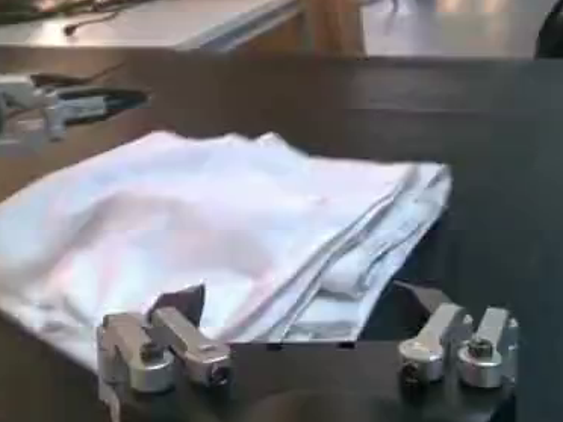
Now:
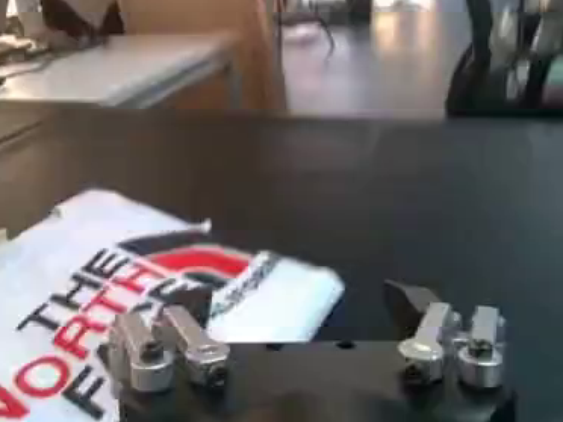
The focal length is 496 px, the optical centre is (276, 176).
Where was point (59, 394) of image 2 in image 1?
hidden
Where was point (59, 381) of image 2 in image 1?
hidden
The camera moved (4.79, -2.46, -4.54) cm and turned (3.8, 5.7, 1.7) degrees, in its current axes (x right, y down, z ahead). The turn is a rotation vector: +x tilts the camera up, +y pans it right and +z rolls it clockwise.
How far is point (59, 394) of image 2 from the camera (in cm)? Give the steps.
In image 1: hidden, so can't triangulate
Estimated depth ≈ 27.1 cm
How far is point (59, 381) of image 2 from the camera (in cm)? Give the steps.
In image 1: hidden, so can't triangulate
Estimated depth ≈ 27.8 cm
